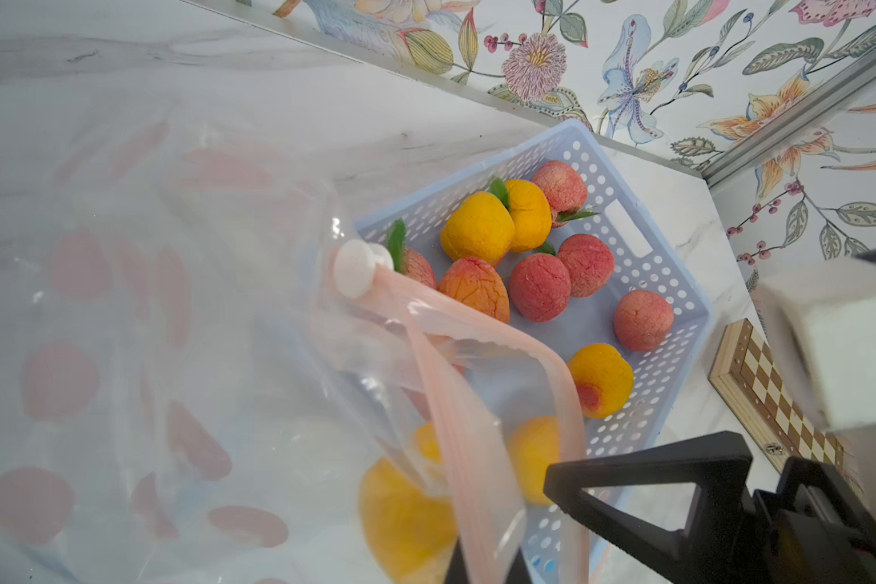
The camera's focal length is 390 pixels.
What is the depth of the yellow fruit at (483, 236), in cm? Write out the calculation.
Actual span: about 5.2 cm
Edges: (455, 211), (504, 255)
Span in pixels = sqrt((504 - 455)^2 + (255 - 211)^2) = 66 px
Depth = focal length * actual span / span in pixels = 390 * 5.2 / 66 = 30.7 cm
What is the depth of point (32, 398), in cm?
19.7
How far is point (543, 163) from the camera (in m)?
0.423
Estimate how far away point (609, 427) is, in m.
0.346
